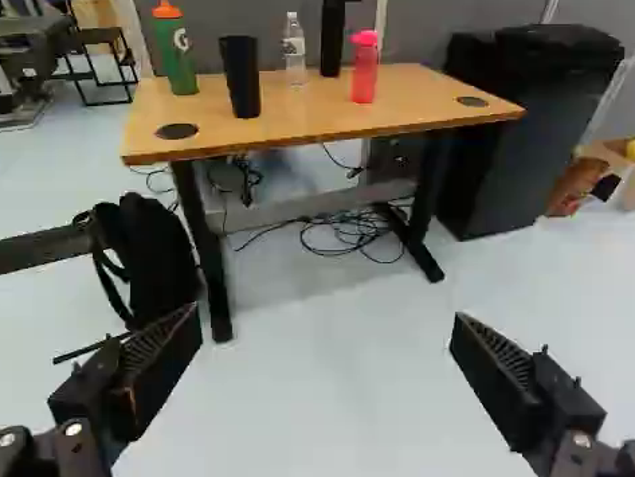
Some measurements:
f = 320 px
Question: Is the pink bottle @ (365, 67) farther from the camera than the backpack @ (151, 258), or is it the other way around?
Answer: The backpack, I'd say.

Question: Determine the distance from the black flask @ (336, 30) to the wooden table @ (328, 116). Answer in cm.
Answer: Around 39.9 cm.

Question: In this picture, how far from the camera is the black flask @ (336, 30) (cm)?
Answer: 108.4 cm.

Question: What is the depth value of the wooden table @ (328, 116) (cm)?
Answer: 90.8 cm, roughly.

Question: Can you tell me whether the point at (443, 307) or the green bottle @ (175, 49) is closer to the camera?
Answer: The nearer one is the green bottle @ (175, 49).

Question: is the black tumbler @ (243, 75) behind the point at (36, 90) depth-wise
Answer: nope

